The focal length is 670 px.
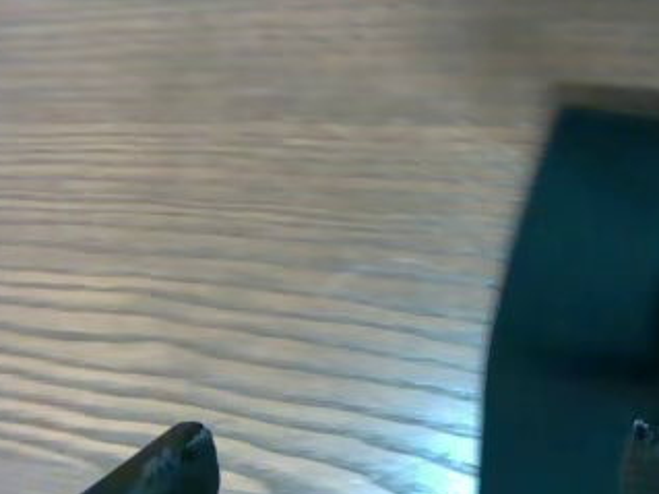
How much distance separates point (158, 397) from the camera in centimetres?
28.4

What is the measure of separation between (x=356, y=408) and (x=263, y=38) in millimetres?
145

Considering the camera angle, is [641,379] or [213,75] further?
[213,75]

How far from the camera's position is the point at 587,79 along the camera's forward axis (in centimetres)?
21.7

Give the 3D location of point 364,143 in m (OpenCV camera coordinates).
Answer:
(0.014, -0.038, 0.247)

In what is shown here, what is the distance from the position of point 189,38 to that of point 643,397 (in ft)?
0.71

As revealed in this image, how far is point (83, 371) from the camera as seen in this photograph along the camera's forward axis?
0.971 ft

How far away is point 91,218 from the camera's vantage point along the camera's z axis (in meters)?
0.29

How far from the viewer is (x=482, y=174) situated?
23.2cm

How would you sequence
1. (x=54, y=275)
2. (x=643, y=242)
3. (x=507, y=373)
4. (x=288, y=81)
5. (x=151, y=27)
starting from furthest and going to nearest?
1. (x=54, y=275)
2. (x=151, y=27)
3. (x=288, y=81)
4. (x=507, y=373)
5. (x=643, y=242)

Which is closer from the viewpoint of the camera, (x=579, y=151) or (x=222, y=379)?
(x=579, y=151)

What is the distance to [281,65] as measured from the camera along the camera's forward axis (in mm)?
258

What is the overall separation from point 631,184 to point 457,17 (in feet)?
0.28

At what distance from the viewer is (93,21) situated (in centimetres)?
28.7

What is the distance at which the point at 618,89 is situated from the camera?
0.701ft

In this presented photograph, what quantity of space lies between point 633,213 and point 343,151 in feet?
0.35

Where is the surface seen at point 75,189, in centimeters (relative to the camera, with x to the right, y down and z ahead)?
(-10.4, -2.4, 29.4)

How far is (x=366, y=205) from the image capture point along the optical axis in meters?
0.25

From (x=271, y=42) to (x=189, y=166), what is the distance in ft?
0.19

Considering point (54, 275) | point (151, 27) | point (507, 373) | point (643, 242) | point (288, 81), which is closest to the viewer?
point (643, 242)

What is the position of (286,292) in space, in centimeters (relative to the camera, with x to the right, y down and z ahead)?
(-1.5, 1.7, 26.1)

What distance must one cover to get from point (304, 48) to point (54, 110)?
11.4cm

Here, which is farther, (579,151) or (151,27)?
(151,27)
